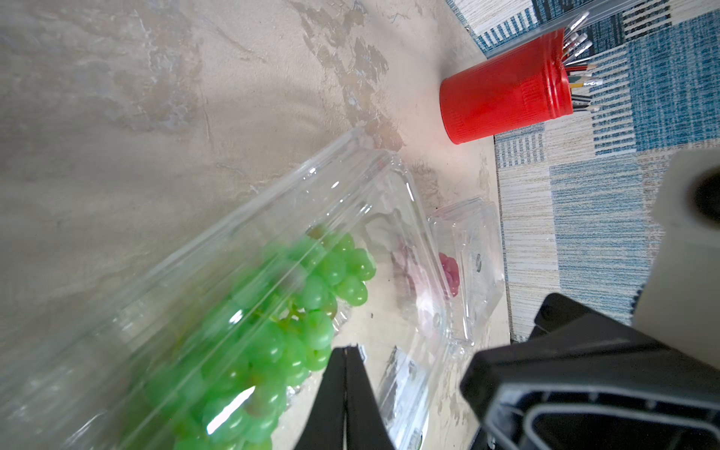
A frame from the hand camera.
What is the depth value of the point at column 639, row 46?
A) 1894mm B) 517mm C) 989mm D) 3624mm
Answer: B
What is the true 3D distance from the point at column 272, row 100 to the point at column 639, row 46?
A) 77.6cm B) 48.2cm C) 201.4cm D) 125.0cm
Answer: A
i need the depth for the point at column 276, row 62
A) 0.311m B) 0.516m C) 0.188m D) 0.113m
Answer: C
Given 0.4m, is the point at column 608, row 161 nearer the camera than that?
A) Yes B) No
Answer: B
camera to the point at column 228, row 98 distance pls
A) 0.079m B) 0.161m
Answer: B
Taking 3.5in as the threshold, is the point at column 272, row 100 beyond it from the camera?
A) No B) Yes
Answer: B
